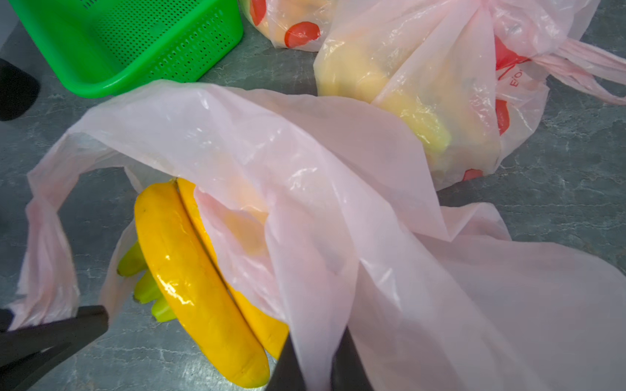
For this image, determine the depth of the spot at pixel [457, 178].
24.7 centimetres.
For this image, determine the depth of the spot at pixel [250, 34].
39.4 centimetres.
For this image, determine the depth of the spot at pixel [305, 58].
36.1 centimetres.
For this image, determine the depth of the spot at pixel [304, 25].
31.2 centimetres.
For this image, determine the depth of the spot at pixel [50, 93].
44.0 centimetres.
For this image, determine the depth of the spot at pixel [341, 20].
23.9 centimetres.
